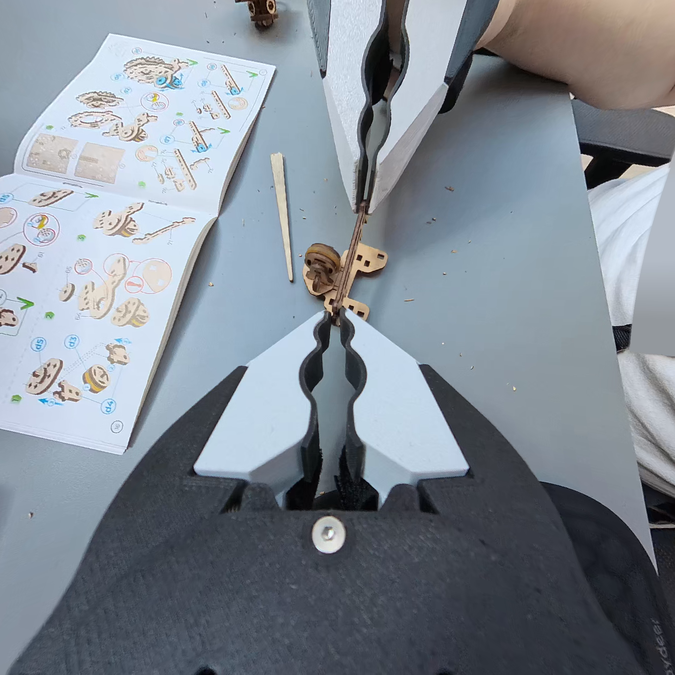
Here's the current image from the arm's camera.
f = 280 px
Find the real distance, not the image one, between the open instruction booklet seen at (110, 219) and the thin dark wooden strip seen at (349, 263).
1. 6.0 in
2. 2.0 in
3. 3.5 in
1.
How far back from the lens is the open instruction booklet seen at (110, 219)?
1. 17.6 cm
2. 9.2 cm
1.
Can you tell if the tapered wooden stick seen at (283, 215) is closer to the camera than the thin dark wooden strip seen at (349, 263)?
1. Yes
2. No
2.
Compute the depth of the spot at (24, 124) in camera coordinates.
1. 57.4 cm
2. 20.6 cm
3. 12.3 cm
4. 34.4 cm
2.
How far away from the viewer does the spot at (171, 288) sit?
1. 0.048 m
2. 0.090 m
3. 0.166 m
3.
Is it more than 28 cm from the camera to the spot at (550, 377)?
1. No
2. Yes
1.
